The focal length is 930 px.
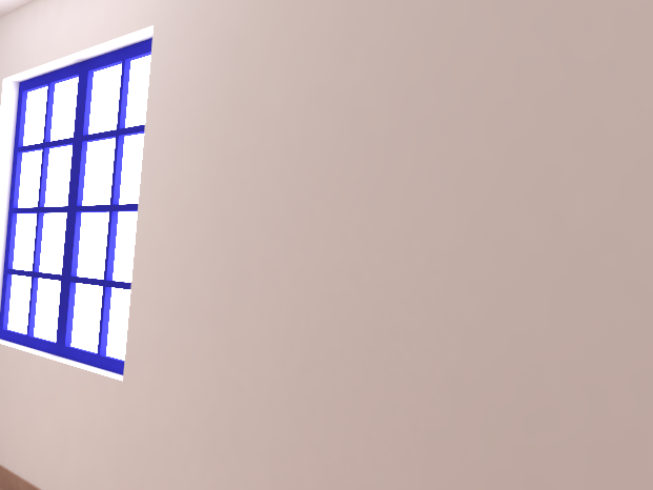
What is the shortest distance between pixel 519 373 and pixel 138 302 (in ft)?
6.16

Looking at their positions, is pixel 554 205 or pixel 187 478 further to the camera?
pixel 187 478

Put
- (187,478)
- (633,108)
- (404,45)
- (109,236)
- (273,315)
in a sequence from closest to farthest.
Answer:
(633,108) → (404,45) → (273,315) → (187,478) → (109,236)

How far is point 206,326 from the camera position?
3.23 m

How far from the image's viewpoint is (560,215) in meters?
2.14

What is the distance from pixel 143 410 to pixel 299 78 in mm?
1430

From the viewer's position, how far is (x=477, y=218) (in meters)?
2.33

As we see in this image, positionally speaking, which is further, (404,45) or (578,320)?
(404,45)

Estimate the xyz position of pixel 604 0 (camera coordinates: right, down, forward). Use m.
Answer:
(0.60, -0.53, 2.11)

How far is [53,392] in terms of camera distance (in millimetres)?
4192

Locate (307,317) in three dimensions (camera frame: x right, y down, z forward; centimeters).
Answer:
(-6, 22, 280)

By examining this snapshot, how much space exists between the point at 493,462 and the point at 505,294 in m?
0.39

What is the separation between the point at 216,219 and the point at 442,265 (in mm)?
1094

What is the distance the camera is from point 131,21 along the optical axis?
389cm

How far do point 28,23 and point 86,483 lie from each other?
7.99 feet

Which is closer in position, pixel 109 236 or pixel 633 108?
pixel 633 108

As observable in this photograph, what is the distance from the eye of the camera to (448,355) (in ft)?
7.71

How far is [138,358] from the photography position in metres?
3.59

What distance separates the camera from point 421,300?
244 cm

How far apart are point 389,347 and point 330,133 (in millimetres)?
688

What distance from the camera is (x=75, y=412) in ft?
13.1

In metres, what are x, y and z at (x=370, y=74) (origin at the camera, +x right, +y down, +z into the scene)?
(0.12, -0.48, 2.69)

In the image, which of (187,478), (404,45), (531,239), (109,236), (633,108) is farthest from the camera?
(109,236)
